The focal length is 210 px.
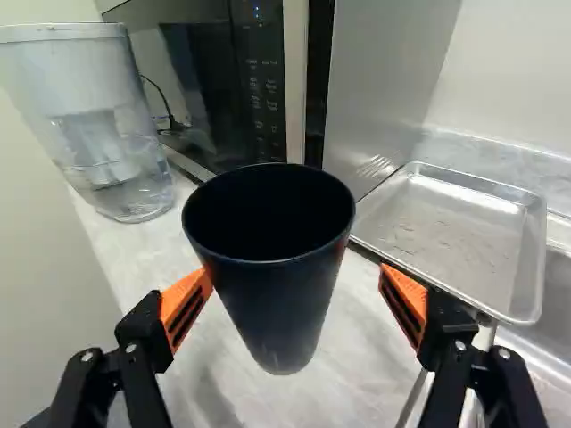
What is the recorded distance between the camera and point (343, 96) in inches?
7.66

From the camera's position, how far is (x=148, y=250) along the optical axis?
306mm

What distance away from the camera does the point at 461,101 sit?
1.369 ft

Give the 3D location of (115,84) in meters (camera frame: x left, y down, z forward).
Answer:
(0.219, -0.169, 0.252)

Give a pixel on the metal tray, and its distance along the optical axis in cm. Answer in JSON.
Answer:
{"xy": [446, 236], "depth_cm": 32.1}

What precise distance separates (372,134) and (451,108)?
0.979 ft

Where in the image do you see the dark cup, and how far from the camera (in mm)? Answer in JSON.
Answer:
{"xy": [278, 307], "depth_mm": 98}

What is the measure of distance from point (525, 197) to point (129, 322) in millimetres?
572

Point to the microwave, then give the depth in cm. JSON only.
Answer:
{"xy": [260, 90], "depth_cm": 19.9}

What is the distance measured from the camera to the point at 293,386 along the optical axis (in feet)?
0.59

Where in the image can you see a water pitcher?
(63, 90)

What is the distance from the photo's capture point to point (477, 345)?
0.20 m

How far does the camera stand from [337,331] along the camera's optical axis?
217 millimetres

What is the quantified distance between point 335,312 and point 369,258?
0.10 meters

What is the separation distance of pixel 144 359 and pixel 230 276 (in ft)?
0.20

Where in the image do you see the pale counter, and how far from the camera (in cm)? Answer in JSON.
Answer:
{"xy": [357, 379], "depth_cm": 18.4}

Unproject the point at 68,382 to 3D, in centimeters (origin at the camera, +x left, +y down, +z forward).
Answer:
(9.8, 6.9, 8.6)

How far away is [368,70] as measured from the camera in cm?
20.8

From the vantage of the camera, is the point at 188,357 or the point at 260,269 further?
the point at 188,357

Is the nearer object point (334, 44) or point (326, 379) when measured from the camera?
point (334, 44)

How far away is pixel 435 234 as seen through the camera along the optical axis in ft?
1.06

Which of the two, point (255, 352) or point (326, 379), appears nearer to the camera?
point (255, 352)
